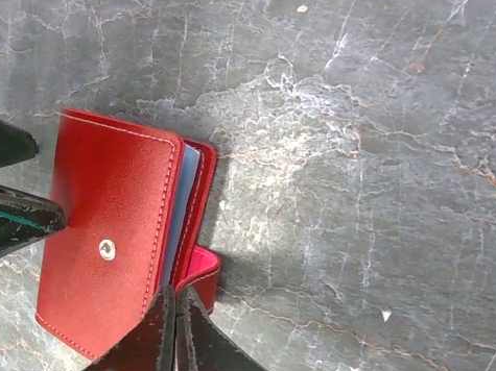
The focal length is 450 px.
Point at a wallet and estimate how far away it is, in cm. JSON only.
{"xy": [133, 176], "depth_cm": 17.6}
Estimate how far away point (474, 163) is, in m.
0.13
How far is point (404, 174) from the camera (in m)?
0.14
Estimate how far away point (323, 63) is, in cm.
15.4
